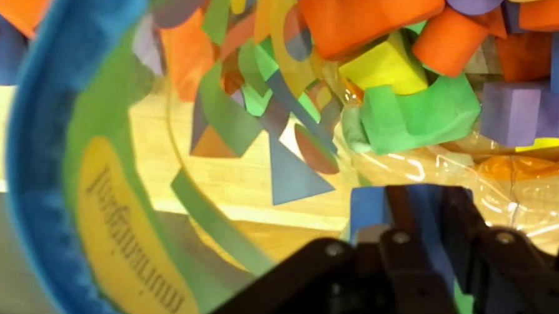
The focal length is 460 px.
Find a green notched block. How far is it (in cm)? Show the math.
Position in the image: (420, 114)
Edge pixels: (359, 124), (480, 104)
Size in the image = sqrt((480 - 359)^2 + (124 - 104)^2) = 123 px
Physical size ≈ 8.4 cm
Distance from the camera = focal length * physical size / size in the image = 460 * 8.4 / 123 = 31.4 cm
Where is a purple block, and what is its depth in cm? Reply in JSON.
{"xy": [509, 112], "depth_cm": 28.0}
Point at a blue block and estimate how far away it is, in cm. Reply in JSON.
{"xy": [368, 203], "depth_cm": 16.5}
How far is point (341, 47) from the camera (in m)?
0.262
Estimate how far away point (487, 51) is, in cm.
31.8
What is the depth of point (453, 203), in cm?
15.4
